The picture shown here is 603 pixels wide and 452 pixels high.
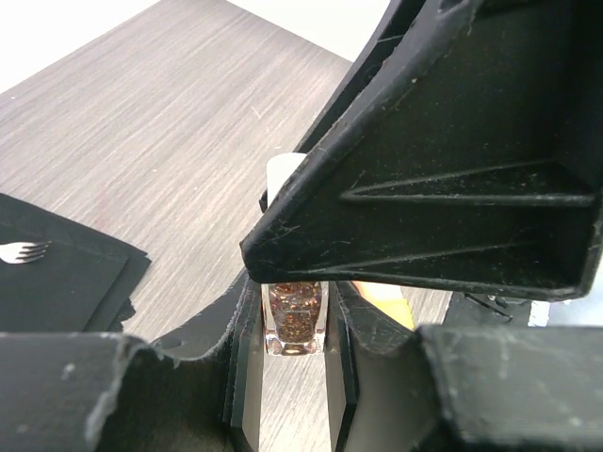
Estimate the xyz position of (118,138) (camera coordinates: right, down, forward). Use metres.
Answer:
(-0.264, -0.128, 0.527)

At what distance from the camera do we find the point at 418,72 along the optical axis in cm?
6.3

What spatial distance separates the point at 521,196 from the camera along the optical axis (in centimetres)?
7.1

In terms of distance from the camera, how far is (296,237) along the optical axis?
9.2cm

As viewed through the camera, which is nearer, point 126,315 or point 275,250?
point 275,250

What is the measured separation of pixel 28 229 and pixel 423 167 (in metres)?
0.495

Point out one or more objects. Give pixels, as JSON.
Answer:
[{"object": "small glass nail polish bottle", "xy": [295, 325]}]

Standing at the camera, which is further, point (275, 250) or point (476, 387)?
point (275, 250)

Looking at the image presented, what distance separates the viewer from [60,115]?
20.90 inches

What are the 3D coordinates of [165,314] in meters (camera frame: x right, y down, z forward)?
(-0.154, 0.097, 0.415)

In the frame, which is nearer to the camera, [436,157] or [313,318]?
[436,157]

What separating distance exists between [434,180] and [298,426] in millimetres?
371

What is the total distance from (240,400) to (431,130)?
7.0cm

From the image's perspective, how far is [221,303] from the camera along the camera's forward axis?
10.2 cm

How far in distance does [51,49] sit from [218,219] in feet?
1.386

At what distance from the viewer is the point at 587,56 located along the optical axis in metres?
0.060

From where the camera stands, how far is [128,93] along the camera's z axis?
1.884 feet

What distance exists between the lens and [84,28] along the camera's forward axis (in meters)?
0.633
